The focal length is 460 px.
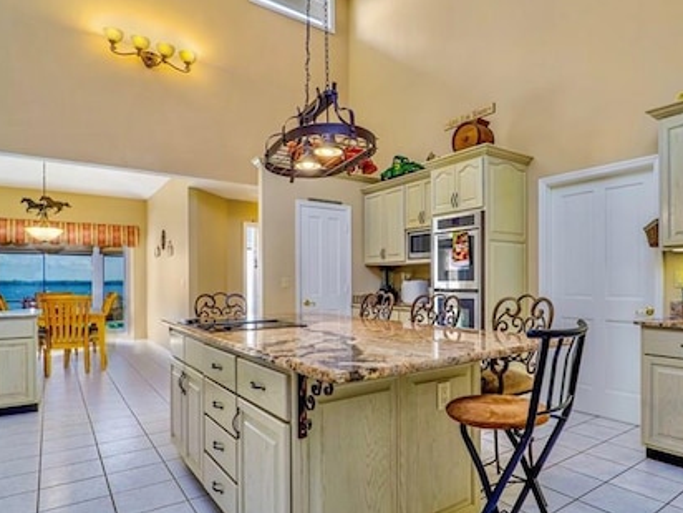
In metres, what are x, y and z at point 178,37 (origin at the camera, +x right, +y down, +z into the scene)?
(-1.79, -2.44, 5.62)

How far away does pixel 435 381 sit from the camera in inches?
73.2

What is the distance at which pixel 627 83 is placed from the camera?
11.4ft

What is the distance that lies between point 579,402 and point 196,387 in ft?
10.3

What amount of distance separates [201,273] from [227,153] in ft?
7.12

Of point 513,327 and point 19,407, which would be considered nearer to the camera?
point 513,327

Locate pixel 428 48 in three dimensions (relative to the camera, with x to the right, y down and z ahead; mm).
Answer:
(1039, -2384, 5440)

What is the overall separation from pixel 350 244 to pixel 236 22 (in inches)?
119

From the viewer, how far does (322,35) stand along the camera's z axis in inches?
262

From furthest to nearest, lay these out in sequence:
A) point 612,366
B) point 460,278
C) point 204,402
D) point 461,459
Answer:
point 460,278 > point 612,366 > point 204,402 > point 461,459

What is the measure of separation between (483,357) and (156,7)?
18.3ft

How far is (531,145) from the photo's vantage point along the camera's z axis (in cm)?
418

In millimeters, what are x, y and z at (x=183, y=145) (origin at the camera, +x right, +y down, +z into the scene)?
(-1751, -1237, 5584)

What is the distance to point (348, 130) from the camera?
2.17m

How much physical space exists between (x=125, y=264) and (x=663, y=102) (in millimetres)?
9085

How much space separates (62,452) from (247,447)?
215cm

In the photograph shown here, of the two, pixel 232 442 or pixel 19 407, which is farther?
pixel 19 407

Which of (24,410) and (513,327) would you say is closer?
(513,327)

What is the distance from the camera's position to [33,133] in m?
4.91

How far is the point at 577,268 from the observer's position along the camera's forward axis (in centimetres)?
380

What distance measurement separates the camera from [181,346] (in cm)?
286

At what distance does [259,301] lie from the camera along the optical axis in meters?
5.21

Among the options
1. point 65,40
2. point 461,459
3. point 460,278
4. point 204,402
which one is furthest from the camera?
point 65,40
